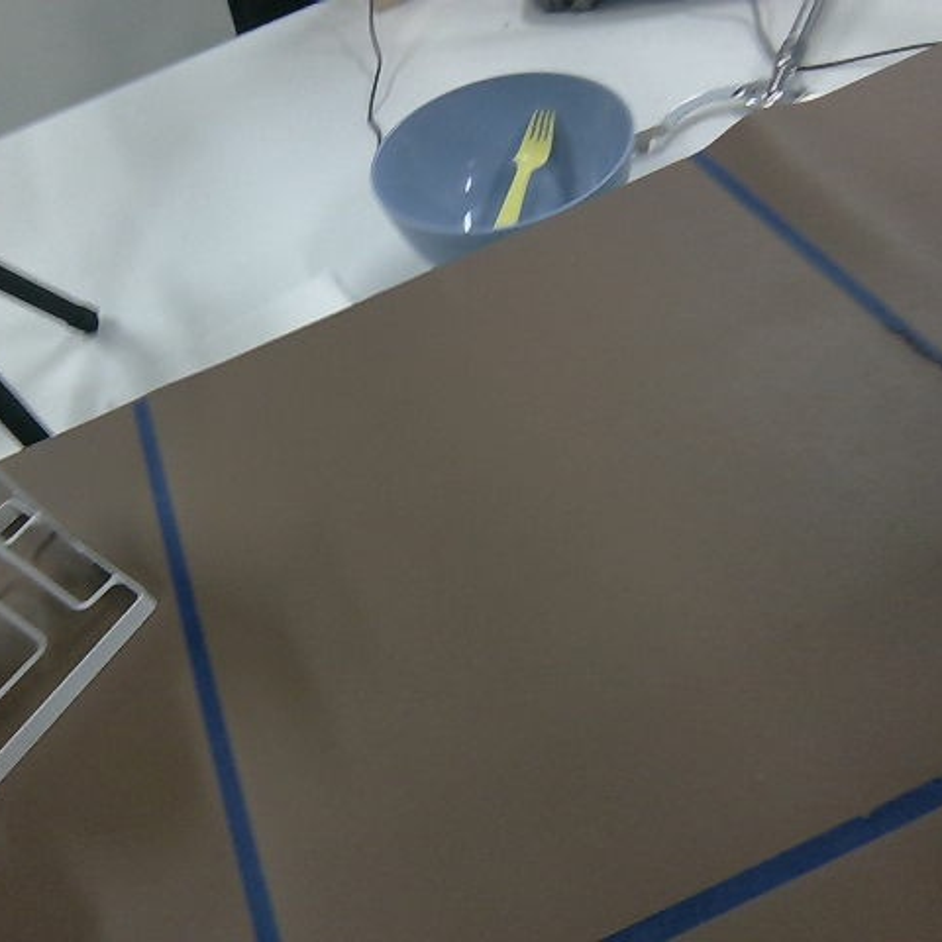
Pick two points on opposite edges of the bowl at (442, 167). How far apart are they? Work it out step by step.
Physical size ~ 18.9 cm
Edge pixels: (384, 207), (620, 100)
Apparent size = sqrt((620 - 384)**2 + (207 - 100)**2) = 259 px
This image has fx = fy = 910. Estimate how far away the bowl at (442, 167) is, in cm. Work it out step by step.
Depth = focal length * physical size / apparent size = 910 * 18.9 / 259 = 66.4 cm
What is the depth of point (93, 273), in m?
0.85
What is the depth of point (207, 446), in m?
0.54
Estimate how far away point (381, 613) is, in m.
0.45
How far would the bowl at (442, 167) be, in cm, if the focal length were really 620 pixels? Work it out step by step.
Depth = focal length * physical size / apparent size = 620 * 18.9 / 259 = 45.2 cm
